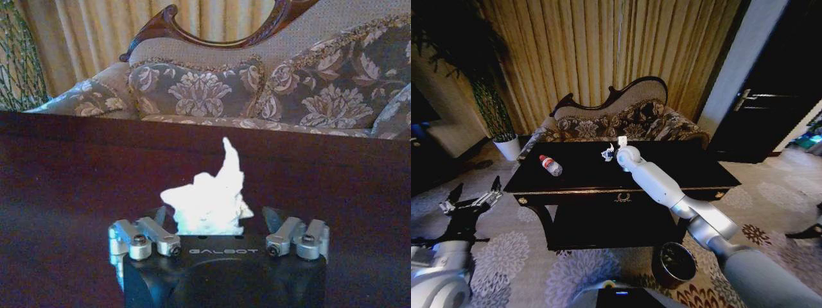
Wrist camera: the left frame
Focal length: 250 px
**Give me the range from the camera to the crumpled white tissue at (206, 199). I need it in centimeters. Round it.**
21 cm or so.

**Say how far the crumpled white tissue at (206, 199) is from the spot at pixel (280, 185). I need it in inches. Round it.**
Looks like 4 in.

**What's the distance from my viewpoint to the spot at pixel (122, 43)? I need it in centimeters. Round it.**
It's about 206 cm away.

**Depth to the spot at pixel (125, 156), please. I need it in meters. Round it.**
0.32 m, roughly.

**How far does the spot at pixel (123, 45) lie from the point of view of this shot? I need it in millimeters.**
Approximately 2059 mm.

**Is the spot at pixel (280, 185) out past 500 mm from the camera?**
Nope

